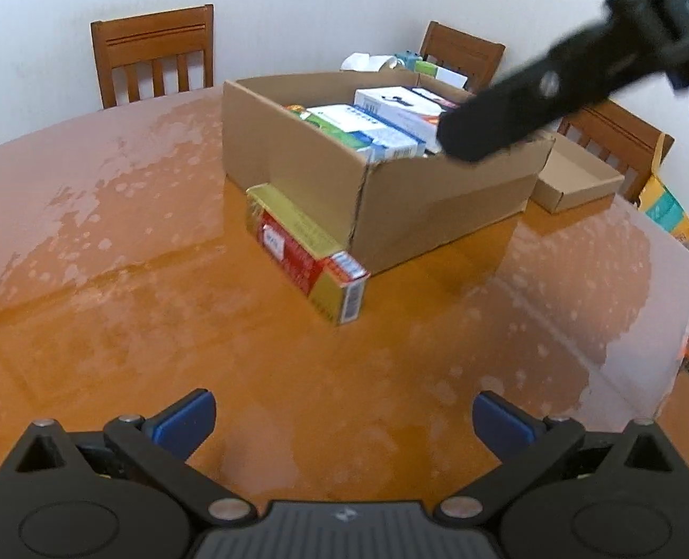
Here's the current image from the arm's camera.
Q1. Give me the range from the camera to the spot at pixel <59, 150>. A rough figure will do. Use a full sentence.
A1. From where the picture was taken, the spot at pixel <59, 150> is about 427 millimetres away.

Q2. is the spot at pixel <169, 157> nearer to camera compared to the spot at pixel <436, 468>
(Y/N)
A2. N

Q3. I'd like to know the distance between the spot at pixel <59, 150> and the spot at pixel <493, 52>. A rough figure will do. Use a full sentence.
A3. The actual distance between the spot at pixel <59, 150> and the spot at pixel <493, 52> is close to 1384 millimetres.

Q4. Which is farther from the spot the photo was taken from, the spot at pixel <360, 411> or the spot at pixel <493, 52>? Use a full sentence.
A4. Of the spot at pixel <360, 411> and the spot at pixel <493, 52>, the camera is farther from the spot at pixel <493, 52>.

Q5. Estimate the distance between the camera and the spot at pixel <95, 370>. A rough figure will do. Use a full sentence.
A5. Measured from the camera, the spot at pixel <95, 370> is 212 millimetres away.

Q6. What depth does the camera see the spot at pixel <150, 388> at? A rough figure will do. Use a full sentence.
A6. The spot at pixel <150, 388> sits 212 millimetres from the camera.

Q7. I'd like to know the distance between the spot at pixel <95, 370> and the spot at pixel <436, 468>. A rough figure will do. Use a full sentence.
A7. Going straight from the spot at pixel <95, 370> to the spot at pixel <436, 468> covers 217 millimetres.

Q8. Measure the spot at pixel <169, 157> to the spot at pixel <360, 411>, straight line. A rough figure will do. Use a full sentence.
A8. The vector from the spot at pixel <169, 157> to the spot at pixel <360, 411> has a length of 368 millimetres.

